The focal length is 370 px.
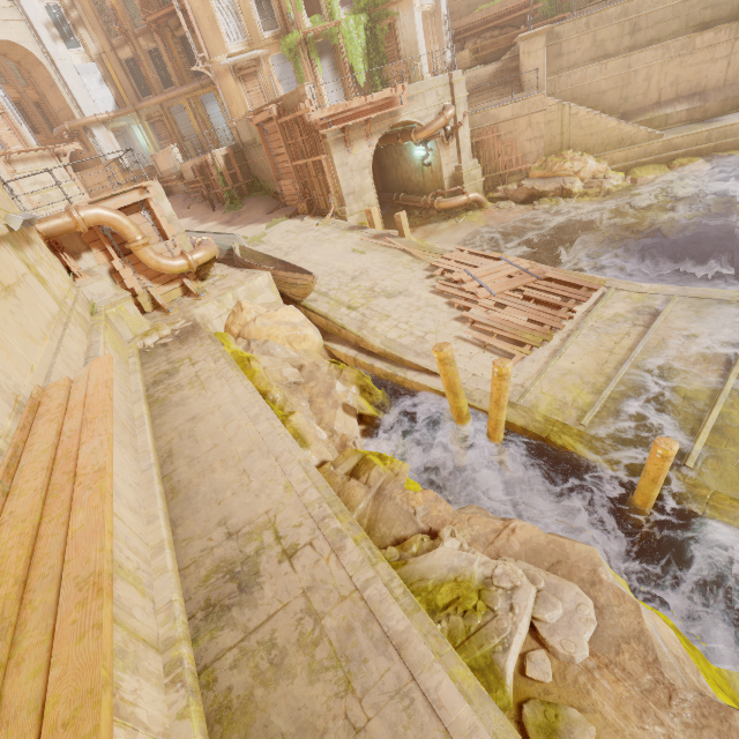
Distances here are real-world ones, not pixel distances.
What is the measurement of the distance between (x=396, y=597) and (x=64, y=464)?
9.76ft

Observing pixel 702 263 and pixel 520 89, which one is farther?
pixel 520 89

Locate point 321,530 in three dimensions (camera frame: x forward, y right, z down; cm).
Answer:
(377, -49, 164)

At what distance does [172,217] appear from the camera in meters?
12.0

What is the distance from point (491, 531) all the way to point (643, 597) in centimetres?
301

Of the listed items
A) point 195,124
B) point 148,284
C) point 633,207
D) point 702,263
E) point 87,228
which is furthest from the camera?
point 195,124

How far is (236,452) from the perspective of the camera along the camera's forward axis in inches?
202

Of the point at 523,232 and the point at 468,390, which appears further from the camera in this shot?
the point at 523,232

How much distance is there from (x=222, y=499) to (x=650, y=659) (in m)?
4.69

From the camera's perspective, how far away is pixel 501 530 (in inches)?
198

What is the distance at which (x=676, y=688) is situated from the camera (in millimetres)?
3287

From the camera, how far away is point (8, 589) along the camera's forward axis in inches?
74.1

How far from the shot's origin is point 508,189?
66.5 ft

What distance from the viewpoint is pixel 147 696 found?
2.56 meters

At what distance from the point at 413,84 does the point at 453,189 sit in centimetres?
511

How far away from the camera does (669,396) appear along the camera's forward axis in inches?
295

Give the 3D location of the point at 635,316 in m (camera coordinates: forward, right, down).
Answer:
(9.80, 7.06, -1.39)

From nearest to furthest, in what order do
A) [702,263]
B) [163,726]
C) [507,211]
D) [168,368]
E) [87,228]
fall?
[163,726]
[168,368]
[87,228]
[702,263]
[507,211]

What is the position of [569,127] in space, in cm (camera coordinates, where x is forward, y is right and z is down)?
(1877, 1017, -1229)

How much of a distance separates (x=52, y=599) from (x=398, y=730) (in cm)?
222

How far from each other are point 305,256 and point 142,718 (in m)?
15.3

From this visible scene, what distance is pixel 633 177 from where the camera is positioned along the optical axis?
736 inches

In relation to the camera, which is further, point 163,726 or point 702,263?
point 702,263
